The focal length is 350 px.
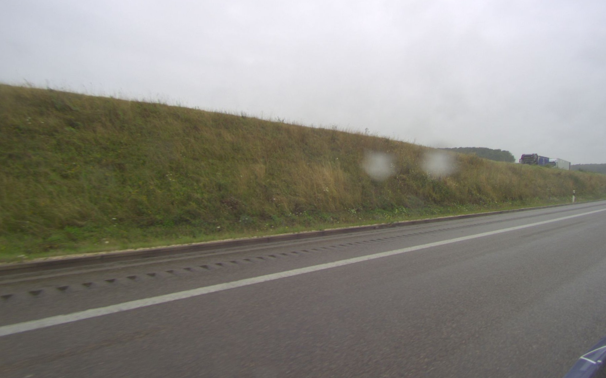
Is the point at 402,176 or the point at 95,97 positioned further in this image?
the point at 402,176

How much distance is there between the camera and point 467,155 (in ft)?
108

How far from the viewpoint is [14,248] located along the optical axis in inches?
312

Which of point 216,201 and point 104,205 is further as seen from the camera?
point 216,201

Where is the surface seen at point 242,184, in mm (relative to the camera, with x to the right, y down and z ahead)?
(-2353, -167, 13888)

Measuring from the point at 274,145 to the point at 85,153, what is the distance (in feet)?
28.9

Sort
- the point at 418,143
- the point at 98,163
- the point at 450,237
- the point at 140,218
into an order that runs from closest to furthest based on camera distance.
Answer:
the point at 450,237
the point at 140,218
the point at 98,163
the point at 418,143

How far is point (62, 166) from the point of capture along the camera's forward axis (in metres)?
10.8

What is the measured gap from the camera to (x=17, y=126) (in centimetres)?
1146

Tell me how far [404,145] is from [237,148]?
15483mm

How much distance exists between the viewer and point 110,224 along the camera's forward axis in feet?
32.2

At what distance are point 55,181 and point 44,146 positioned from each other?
5.83 ft

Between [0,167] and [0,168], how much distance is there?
39 mm

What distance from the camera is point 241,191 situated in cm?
1350

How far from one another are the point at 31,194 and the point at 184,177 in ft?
15.1

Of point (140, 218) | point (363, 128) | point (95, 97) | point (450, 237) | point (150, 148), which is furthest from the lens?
point (363, 128)

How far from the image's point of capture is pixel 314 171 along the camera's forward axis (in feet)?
58.0

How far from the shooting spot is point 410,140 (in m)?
29.8

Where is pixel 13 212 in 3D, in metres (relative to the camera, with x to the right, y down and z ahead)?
(-7.23, 0.56, 8.94)

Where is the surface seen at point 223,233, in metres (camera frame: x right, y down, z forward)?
(-2.49, 1.35, 11.14)

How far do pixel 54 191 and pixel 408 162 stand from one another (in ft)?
63.5

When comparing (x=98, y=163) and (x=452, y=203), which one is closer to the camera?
(x=98, y=163)

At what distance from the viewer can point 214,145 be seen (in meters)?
15.7
